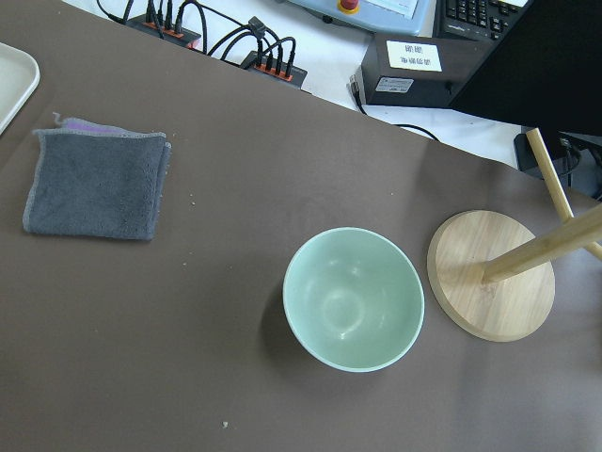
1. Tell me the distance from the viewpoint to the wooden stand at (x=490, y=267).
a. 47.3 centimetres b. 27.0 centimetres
a.
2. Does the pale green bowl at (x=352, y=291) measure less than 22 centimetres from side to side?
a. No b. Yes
b.
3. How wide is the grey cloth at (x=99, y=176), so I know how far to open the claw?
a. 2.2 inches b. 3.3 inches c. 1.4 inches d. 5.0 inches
d.
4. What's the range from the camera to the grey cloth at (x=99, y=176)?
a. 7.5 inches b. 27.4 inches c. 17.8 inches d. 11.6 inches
c.
